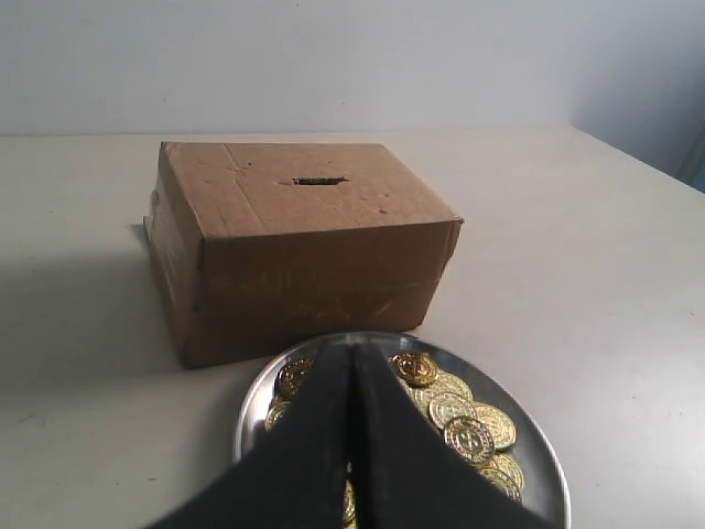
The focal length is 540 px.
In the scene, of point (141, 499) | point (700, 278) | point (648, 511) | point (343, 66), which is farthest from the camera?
point (343, 66)

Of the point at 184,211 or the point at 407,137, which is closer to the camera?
the point at 184,211

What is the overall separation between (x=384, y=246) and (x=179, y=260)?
13.7 centimetres

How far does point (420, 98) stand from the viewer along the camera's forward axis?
813mm

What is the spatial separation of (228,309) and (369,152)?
0.195 metres

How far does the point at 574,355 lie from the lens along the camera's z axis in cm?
45.7

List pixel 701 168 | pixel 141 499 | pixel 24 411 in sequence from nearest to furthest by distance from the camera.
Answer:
pixel 141 499 → pixel 24 411 → pixel 701 168

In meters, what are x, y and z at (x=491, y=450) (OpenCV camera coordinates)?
(0.091, 0.135, 0.352)

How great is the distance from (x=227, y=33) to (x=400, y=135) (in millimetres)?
303

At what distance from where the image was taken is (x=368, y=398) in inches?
3.60

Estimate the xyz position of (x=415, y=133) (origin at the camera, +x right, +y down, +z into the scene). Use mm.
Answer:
(100, -164, 836)

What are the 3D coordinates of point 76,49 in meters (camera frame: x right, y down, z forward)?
(-0.282, -0.196, 0.563)

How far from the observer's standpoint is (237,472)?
7.0 centimetres

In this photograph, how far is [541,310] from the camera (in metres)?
0.503

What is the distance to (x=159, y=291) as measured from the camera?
16.39 inches

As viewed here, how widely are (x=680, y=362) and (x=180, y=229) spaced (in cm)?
43.3

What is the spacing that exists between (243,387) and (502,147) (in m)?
0.649

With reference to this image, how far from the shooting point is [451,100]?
842 mm

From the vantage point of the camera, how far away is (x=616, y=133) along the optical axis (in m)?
1.092

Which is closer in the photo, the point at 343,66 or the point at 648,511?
the point at 648,511

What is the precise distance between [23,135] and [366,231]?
17.21 inches

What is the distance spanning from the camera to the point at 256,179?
0.381 m

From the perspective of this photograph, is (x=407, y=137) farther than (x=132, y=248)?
Yes
